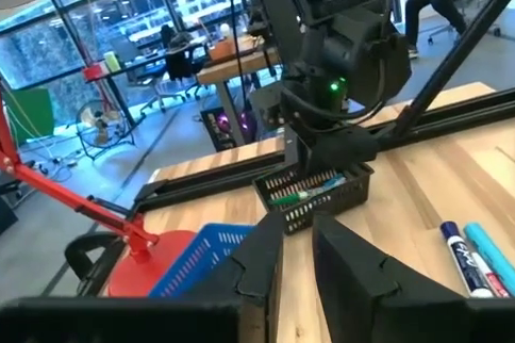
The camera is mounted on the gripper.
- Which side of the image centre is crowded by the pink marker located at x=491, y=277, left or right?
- right
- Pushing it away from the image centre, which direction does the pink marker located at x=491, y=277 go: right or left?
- right
